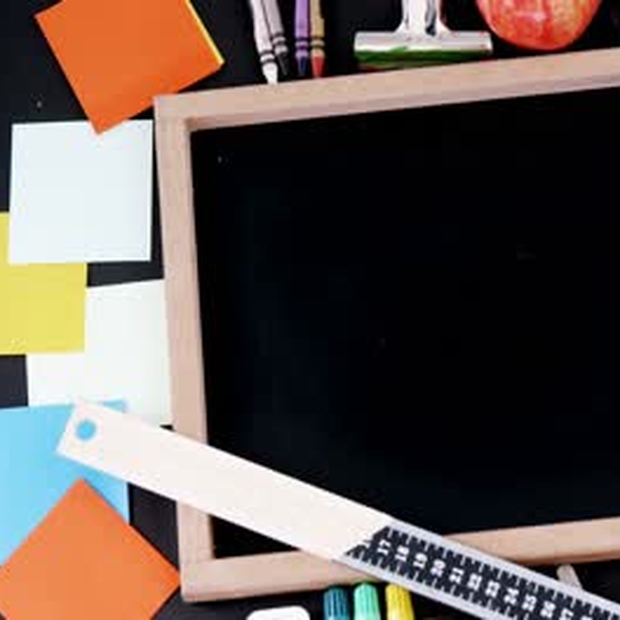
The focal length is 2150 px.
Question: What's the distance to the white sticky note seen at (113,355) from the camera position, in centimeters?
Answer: 112.6 cm

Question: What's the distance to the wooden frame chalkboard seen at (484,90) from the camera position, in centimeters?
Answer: 110.6 cm

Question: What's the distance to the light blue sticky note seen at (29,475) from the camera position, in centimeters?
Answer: 111.8 cm

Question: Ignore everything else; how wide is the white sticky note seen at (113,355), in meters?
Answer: 0.081 m

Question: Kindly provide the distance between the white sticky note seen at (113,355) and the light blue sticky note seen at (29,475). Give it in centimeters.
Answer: 7.6 cm

